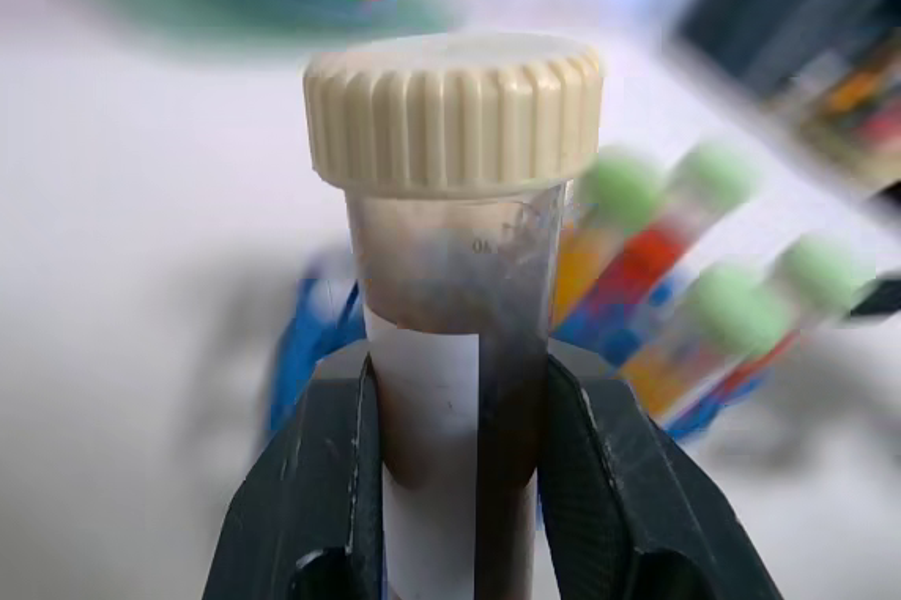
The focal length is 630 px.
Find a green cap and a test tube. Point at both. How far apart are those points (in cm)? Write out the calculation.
Green cap: pixel (815, 265), depth ≈ 24.8 cm
Test tube: pixel (454, 139), depth ≈ 6.4 cm
Difference across the image ≈ 16.3 cm
Depth difference = 24.8 − 6.4 = 18.4 cm
Straight-line distance = √(difference across the image² + depth difference²) = √(16.3² + 18.4²) = 24.6 cm
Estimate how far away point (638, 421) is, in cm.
7.0
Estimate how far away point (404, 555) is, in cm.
9.5
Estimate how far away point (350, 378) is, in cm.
8.1
